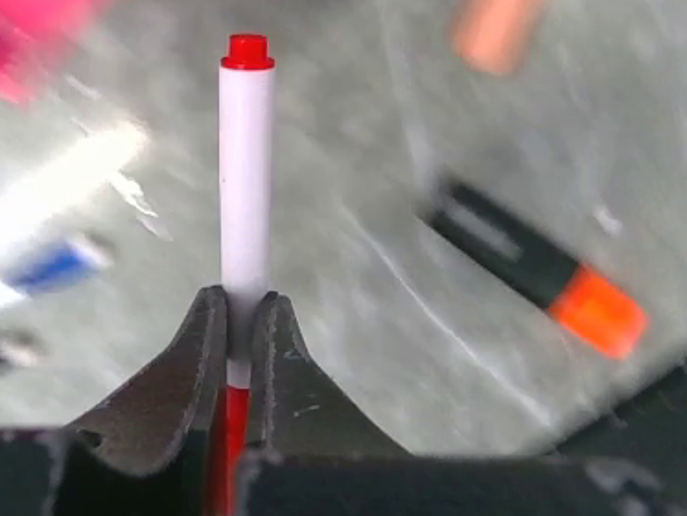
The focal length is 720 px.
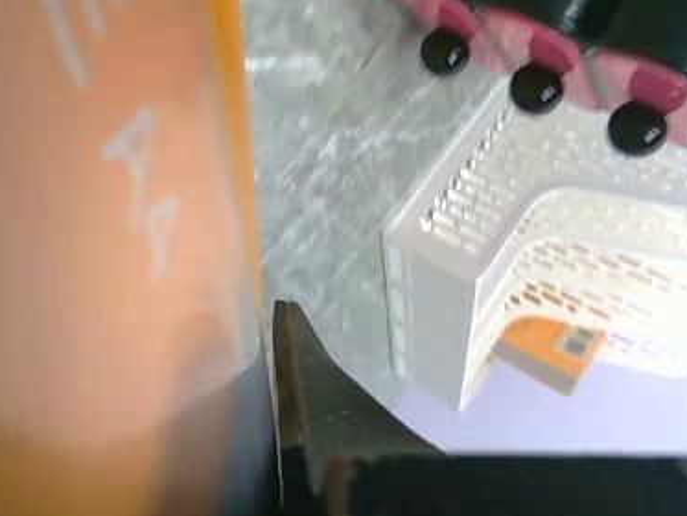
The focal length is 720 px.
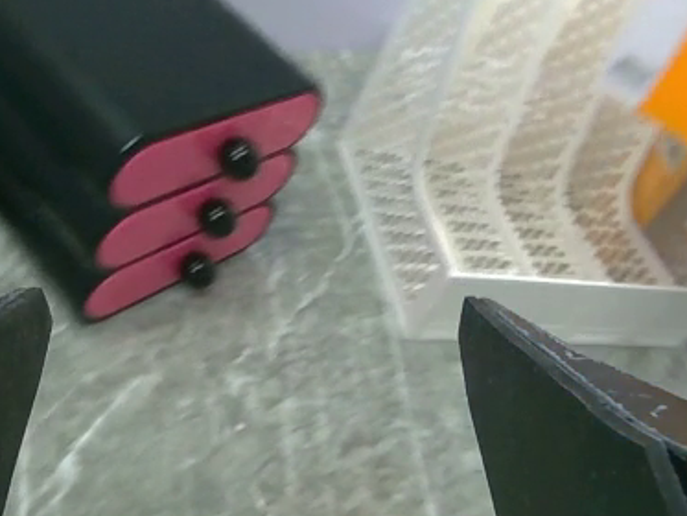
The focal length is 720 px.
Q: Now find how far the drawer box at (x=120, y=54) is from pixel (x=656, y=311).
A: That's roughly 53.4 cm.
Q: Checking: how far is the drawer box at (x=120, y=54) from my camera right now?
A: Roughly 44.3 cm.
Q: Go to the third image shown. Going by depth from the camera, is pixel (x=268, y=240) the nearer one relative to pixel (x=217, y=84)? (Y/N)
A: N
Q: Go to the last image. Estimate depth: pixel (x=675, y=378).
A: It's about 74.2 cm away.
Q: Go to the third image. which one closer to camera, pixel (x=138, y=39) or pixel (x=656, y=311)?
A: Pixel (x=138, y=39) is the nearer one.
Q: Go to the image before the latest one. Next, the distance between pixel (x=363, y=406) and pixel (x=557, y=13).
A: Somewhere around 28.4 cm.
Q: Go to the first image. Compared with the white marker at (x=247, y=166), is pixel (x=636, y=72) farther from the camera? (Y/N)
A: Y
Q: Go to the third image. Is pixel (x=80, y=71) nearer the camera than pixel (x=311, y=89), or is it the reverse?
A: Should be pixel (x=80, y=71).
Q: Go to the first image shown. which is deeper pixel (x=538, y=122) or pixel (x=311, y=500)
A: Pixel (x=538, y=122), by depth.
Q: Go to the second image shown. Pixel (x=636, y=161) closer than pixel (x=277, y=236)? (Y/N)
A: N
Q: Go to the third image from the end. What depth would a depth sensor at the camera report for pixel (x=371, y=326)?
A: Around 33.6 cm.
